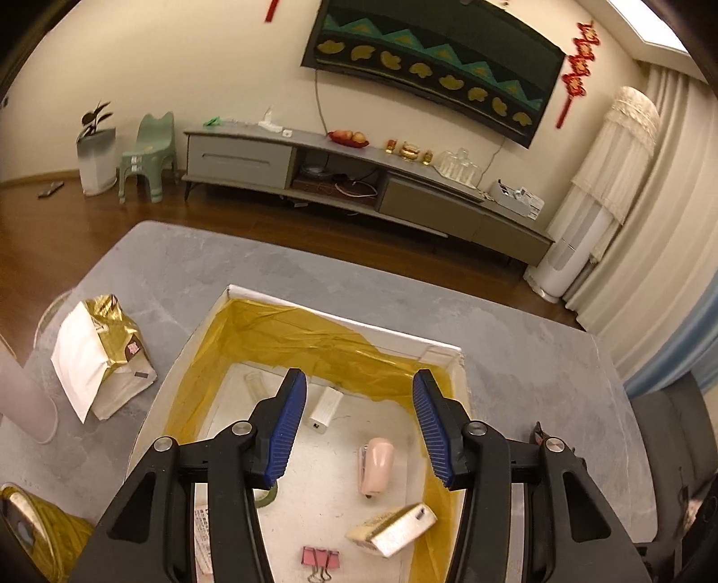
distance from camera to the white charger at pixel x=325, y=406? 0.3 meters or so.
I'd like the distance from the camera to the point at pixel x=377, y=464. The camera is 0.2 meters from the point at pixel x=377, y=464.
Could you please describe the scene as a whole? A black gripper with blue pads is positioned over an open box that holds several small objects, including a pink binder clip, and has yellow tape around its inner sides. The box rests on a grey marbled table, with a partly open bag nearby. In the background are a wall-mounted television above a long low cabinet, a green child's chair, a potted plant and pale curtains.
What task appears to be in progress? Picking up or placing small items in a box.
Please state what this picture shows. The picture shows a two-fingered gripper above an open white box of small items on a grey marbled table in a living room.
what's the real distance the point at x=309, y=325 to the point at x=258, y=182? About 1.3 meters.
